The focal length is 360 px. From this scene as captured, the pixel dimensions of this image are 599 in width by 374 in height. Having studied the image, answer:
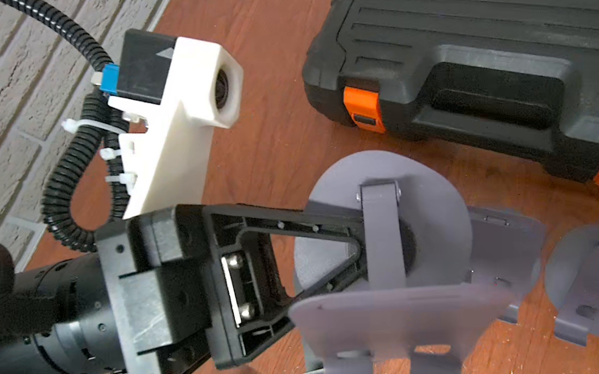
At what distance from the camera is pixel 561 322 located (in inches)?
9.03

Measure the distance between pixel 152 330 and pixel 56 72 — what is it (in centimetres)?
59.2

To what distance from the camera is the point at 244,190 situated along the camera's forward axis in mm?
443

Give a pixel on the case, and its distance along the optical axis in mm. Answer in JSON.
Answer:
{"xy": [558, 28], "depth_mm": 267}

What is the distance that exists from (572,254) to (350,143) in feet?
0.782

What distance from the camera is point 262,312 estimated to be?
0.545ft

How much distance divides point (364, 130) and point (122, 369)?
0.310m

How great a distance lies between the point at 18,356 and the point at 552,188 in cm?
37.1

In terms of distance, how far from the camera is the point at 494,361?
0.261 meters

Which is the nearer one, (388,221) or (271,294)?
(388,221)

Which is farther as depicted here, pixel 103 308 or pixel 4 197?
pixel 4 197

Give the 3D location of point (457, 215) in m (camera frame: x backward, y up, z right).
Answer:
(-0.161, -0.012, 0.075)

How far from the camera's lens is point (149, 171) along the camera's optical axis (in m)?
0.181

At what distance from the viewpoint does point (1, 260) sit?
0.566ft

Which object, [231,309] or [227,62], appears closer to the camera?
[231,309]

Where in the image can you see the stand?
[396,321]

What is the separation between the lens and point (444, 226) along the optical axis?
163 mm

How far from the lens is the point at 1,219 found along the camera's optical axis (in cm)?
59.6

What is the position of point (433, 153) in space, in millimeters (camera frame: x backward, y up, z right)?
(-353, 32, 136)
